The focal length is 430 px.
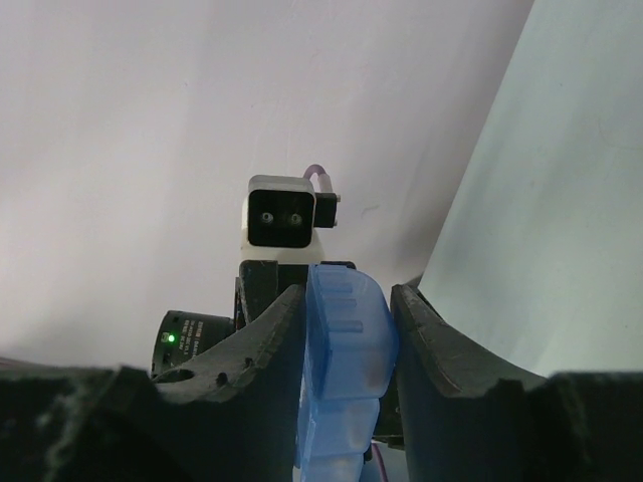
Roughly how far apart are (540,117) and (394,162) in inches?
9.48

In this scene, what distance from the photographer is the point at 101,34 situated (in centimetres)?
60.1

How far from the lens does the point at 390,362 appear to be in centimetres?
12.1

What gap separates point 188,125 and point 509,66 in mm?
495

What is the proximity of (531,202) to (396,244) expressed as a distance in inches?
11.33

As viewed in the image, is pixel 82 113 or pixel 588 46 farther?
pixel 82 113

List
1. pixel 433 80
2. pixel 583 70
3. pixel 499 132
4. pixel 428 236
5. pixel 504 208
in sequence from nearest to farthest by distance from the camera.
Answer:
1. pixel 583 70
2. pixel 504 208
3. pixel 499 132
4. pixel 433 80
5. pixel 428 236

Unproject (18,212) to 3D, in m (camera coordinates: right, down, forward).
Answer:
(-0.446, -0.042, 0.666)

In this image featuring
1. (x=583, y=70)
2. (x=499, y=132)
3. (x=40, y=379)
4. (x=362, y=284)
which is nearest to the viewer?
(x=40, y=379)

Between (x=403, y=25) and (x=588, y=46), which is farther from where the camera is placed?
(x=403, y=25)

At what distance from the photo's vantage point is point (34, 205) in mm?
665

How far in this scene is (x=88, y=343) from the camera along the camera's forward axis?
2.478ft

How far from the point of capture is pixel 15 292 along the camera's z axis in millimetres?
708

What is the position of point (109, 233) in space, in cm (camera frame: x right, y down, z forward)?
(-32.9, -1.2, 69.5)

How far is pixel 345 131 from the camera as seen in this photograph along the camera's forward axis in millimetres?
694

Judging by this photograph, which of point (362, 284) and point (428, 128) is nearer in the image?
point (362, 284)

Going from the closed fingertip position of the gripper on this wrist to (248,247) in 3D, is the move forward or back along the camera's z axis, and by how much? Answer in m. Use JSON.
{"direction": "forward", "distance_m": 0.127}

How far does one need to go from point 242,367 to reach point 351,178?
659mm

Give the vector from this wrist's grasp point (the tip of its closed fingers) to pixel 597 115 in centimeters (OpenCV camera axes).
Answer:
(29.6, -15.7, 30.7)

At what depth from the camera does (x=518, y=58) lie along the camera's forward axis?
62.3cm

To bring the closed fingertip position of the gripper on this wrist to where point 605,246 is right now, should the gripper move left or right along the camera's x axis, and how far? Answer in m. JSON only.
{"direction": "right", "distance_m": 0.273}

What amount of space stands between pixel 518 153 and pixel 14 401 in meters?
0.629

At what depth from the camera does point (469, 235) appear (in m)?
0.641

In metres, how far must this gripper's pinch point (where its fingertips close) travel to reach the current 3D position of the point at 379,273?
0.652

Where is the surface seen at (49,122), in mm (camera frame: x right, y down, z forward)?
(-380, -167, 629)

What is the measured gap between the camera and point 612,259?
15.66 inches

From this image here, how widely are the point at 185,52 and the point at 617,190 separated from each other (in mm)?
574
